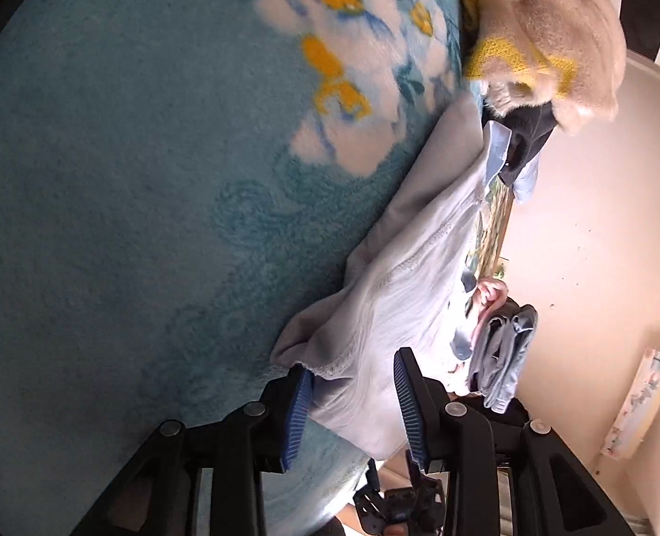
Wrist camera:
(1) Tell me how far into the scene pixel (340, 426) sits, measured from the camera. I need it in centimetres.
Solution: Its depth is about 15.4 cm.
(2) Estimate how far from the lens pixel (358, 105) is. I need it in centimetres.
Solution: The depth is 10.1 cm.
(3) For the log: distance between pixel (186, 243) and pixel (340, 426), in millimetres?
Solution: It comes to 141 mm.
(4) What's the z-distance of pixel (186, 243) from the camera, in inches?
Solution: About 2.6 in.
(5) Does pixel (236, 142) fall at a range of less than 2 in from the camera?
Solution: nope
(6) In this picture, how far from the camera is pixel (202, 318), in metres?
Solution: About 0.075 m from the camera.
